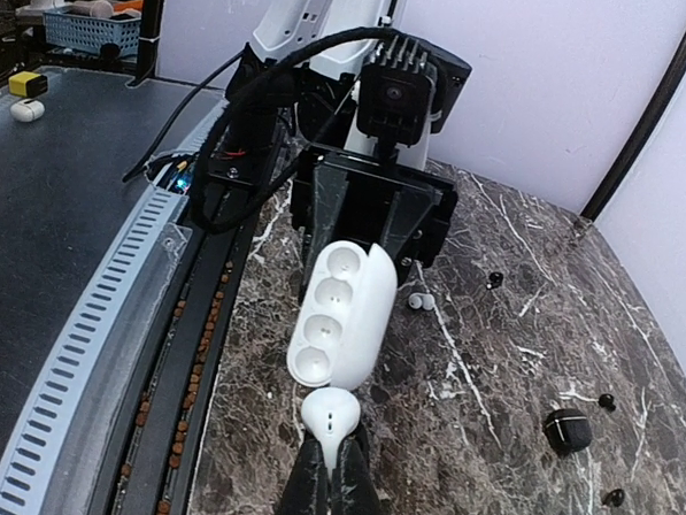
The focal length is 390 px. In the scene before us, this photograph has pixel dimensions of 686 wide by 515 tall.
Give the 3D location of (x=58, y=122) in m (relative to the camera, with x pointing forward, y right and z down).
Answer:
(0.435, -0.403, -0.193)

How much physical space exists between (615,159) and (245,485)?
0.948m

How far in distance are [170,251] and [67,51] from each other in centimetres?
68.5

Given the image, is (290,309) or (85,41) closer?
(290,309)

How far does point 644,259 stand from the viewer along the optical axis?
647 mm

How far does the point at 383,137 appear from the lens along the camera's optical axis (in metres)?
0.200

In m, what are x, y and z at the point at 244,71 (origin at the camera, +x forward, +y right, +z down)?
(0.414, -0.114, -0.217)

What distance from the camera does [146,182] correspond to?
40.0 cm

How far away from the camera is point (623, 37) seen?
0.565 m

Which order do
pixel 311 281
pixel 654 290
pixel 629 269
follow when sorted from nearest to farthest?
pixel 311 281
pixel 654 290
pixel 629 269

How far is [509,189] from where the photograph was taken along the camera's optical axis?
2.398 feet

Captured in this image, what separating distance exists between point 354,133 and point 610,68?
2.377ft

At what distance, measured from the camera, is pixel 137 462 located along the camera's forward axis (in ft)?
0.669

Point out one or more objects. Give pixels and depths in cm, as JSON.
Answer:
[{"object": "glossy white earbud", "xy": [332, 413], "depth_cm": 9.3}]

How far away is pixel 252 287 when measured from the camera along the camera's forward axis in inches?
13.58

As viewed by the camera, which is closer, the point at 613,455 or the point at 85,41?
the point at 613,455

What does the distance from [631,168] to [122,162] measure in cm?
97.5

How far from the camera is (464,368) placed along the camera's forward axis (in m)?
0.353
